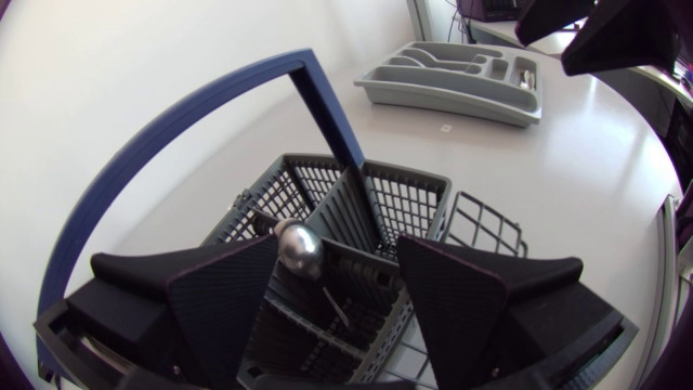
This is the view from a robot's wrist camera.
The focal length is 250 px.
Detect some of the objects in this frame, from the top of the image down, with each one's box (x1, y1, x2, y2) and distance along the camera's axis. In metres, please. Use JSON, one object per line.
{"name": "gray plastic cutlery tray", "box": [354, 42, 541, 127], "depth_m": 0.341}
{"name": "silver metal spoon", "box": [520, 70, 536, 90], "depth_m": 0.369}
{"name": "silver metal spoon", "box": [274, 219, 350, 328], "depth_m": 0.132}

